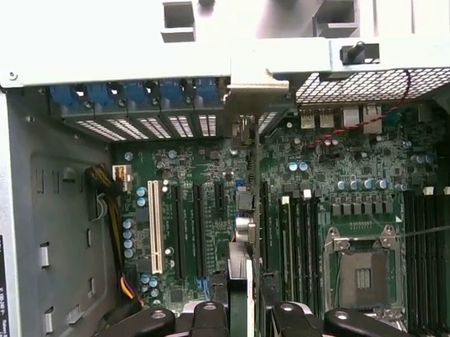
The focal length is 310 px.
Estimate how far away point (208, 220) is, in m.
0.30
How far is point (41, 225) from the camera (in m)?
0.17
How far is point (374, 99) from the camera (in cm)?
25.8
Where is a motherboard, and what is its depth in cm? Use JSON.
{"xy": [351, 197], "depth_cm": 30.0}
